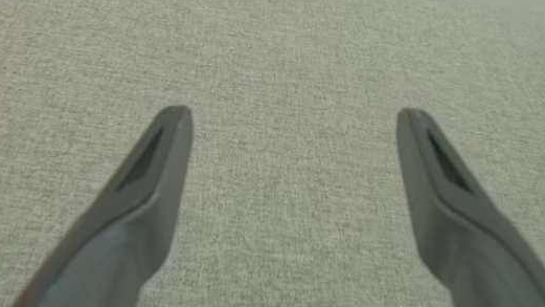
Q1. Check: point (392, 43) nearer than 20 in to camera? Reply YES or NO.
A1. YES

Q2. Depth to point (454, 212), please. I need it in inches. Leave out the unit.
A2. 3.2

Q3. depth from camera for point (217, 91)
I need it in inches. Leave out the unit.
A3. 9.2

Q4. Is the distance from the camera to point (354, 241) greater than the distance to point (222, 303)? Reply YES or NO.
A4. YES

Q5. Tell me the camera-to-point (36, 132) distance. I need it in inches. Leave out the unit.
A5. 7.7

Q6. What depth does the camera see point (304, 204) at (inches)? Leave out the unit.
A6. 8.0

